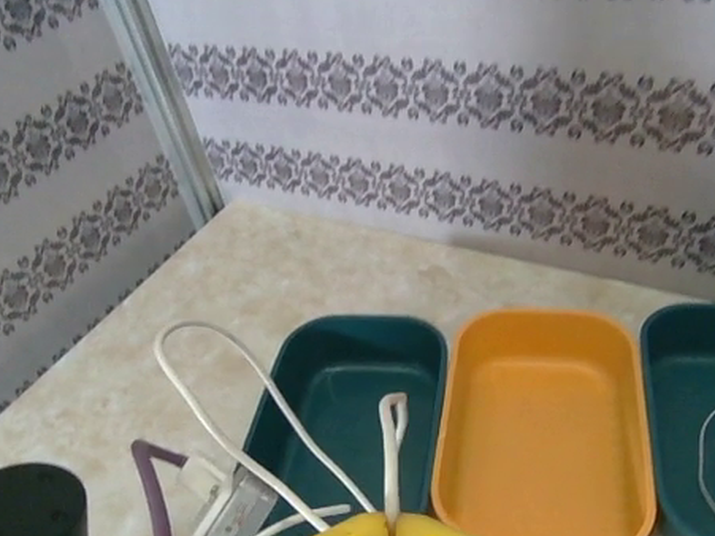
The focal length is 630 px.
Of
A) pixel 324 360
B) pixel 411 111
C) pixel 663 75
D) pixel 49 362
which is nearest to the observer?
pixel 663 75

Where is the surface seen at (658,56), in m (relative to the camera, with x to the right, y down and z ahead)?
(0.260, -0.182, 0.537)

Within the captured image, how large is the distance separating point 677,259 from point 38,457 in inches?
27.53

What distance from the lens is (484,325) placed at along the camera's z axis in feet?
1.969

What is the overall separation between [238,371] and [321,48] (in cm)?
37.1

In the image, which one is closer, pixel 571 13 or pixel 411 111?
pixel 571 13

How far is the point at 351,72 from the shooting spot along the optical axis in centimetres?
71.3

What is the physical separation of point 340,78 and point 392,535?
693mm

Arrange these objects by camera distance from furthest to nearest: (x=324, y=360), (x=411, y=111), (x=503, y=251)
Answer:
1. (x=503, y=251)
2. (x=411, y=111)
3. (x=324, y=360)

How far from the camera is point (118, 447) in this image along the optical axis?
25.05 inches

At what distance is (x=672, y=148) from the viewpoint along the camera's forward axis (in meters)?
0.578

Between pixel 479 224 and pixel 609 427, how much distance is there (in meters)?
0.294

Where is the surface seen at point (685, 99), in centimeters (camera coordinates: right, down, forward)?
(28.9, -14.9, 54.6)

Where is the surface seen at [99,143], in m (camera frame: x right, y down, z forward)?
(-0.327, -0.157, 0.815)

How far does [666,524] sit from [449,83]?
46.0 cm

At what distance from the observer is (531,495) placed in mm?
514

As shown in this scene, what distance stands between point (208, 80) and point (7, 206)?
0.290m

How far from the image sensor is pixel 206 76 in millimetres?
832

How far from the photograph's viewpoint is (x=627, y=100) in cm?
57.4

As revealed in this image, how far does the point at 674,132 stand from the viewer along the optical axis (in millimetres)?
568

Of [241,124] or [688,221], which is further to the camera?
[241,124]

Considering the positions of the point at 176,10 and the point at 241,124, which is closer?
the point at 176,10

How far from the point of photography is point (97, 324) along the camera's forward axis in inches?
33.96
